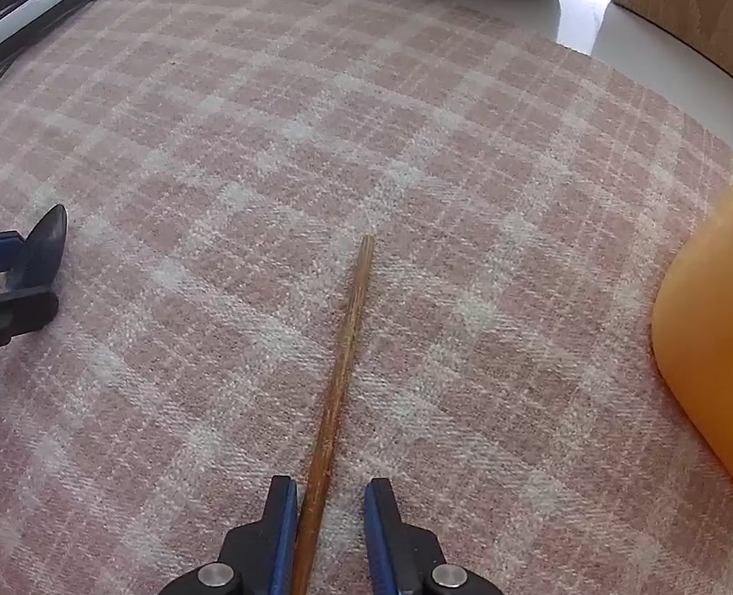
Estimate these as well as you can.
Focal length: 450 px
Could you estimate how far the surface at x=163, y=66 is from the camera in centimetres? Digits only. 20.8
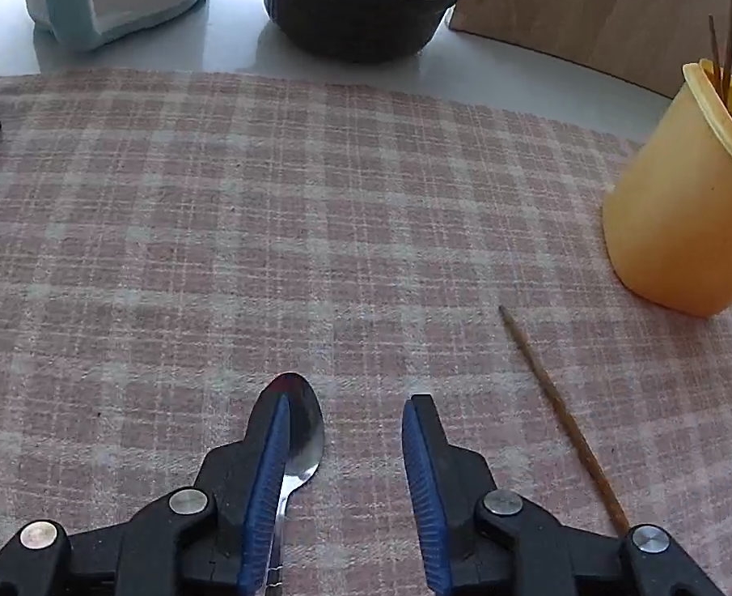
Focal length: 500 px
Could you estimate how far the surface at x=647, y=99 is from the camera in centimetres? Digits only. 49.7
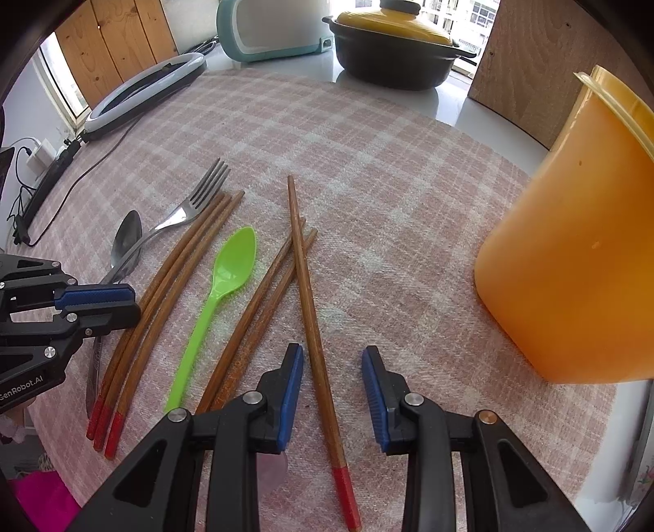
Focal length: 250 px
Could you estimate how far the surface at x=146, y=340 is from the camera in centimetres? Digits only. 12.5
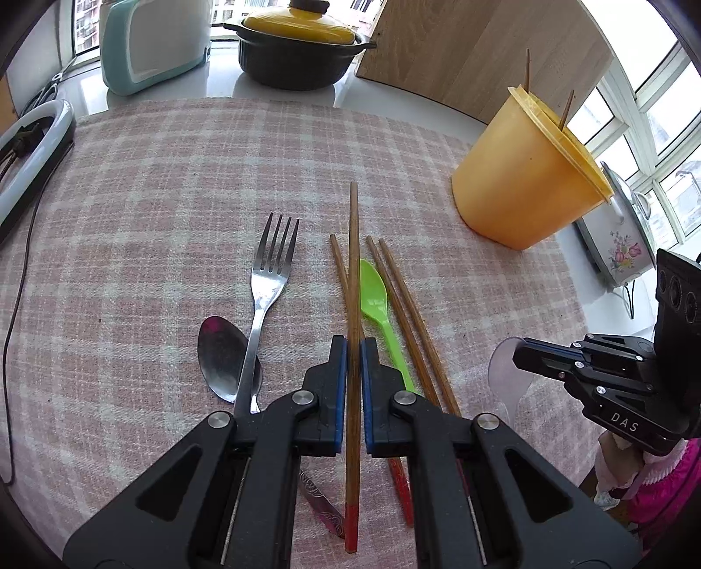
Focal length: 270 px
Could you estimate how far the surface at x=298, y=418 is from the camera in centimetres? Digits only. 7.1
